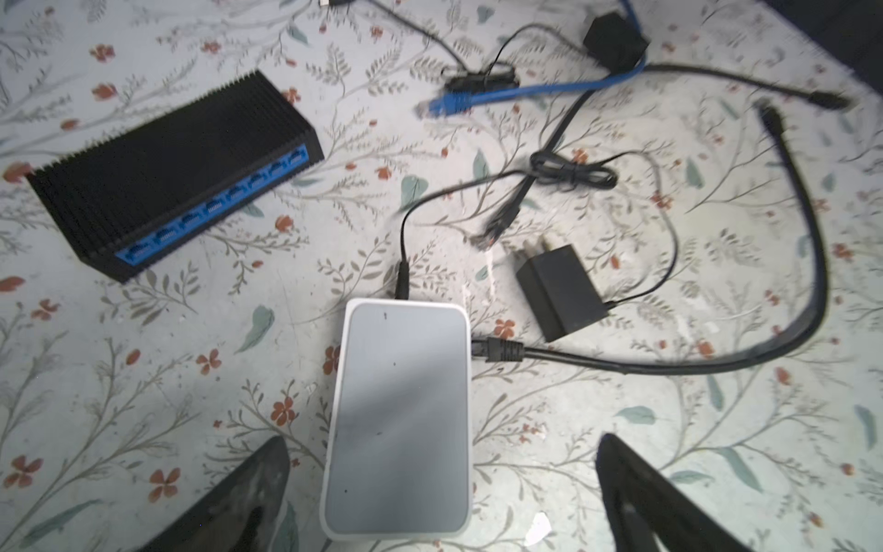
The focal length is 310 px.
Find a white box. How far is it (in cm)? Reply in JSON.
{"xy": [401, 415], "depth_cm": 15.6}
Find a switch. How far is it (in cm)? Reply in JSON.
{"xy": [162, 172], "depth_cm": 18.0}
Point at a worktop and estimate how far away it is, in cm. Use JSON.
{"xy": [143, 382], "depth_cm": 16.4}
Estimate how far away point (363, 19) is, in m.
0.293
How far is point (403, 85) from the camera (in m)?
0.269
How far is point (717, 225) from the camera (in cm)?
25.8
